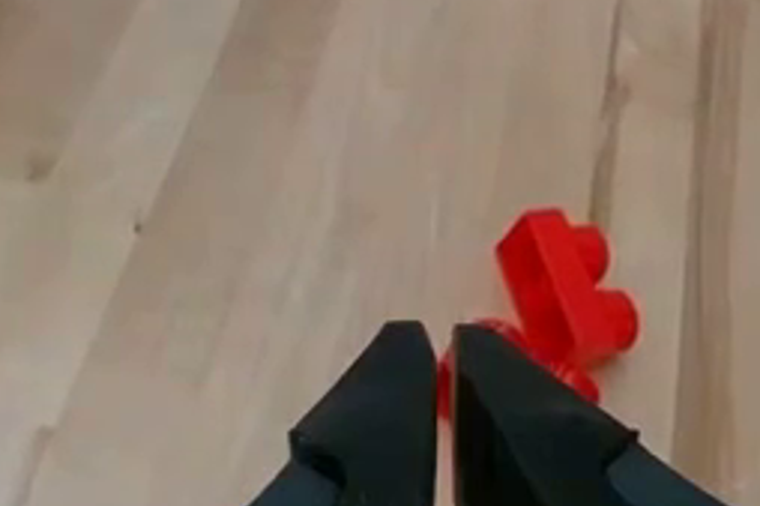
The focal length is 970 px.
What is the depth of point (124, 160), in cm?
43.1
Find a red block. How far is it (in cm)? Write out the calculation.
Location: (555, 253)
Opposite edges: (533, 214), (597, 363)
Apparent size = sqrt((597 - 533)^2 + (363 - 214)^2) = 162 px
Real size: about 6.6 cm
Distance = focal length * real size / apparent size = 970 * 6.6 / 162 = 39.5 cm
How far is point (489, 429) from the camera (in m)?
0.08
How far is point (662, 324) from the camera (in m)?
0.42
